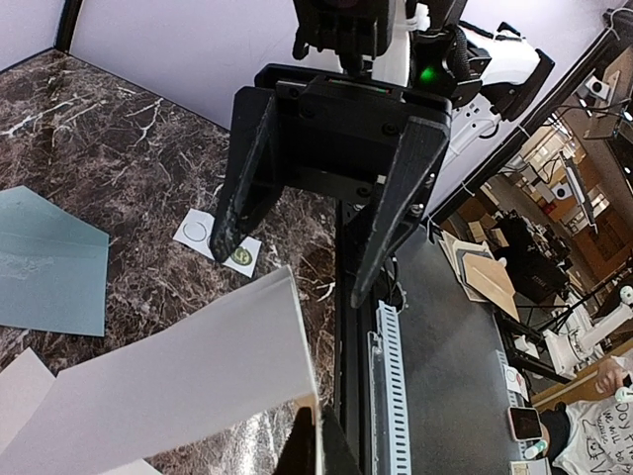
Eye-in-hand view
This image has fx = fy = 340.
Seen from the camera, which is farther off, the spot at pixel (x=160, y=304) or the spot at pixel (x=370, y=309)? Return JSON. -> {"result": "spot at pixel (x=370, y=309)"}
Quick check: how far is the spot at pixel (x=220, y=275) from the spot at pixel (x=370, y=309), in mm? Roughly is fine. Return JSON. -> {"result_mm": 250}
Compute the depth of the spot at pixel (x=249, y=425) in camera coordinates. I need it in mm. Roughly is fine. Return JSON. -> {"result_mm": 311}
